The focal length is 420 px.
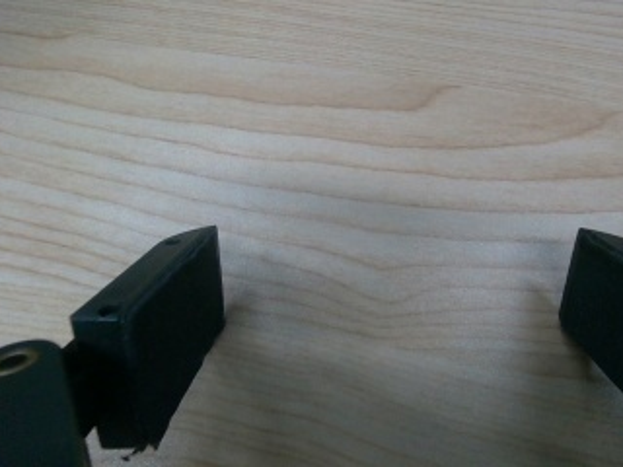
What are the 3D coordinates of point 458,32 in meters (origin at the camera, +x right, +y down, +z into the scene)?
(0.052, -0.071, 0.144)

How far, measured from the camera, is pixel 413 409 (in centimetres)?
9.0

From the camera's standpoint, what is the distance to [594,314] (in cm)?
7.5

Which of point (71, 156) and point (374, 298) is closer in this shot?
point (374, 298)

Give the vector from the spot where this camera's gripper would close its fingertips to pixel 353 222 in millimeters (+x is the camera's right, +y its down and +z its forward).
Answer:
(-8, -9, 2)

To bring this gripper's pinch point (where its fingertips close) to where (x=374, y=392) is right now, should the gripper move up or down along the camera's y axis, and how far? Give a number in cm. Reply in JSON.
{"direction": "down", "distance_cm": 2.9}

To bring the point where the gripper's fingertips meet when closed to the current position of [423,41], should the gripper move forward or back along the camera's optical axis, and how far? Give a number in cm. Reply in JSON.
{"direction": "forward", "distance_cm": 3.2}

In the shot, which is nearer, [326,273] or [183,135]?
[326,273]

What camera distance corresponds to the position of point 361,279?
0.345ft

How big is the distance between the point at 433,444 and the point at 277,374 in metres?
0.037

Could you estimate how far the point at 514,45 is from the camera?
0.139 m

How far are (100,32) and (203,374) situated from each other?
0.424 ft

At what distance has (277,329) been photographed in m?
0.101

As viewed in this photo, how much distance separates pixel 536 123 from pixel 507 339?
6.9cm

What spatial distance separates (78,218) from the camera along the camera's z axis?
0.121 m

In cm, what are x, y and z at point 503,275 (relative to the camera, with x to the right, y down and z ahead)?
(4.8, 1.1, 10.2)

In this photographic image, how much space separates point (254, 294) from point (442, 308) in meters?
0.046

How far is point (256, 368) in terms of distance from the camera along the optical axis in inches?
3.85

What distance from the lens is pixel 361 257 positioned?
0.108 metres

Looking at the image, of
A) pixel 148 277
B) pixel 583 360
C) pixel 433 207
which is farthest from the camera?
pixel 433 207

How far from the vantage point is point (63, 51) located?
15.3 cm

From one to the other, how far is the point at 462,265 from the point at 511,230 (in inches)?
0.68

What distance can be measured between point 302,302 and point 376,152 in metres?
0.049

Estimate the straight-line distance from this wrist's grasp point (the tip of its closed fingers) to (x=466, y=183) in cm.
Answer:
3.2

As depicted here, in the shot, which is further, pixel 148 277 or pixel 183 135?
pixel 183 135

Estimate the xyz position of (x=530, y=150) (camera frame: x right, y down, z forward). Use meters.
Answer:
(0.064, -0.024, 0.119)

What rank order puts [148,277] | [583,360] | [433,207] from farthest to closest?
[433,207] → [583,360] → [148,277]
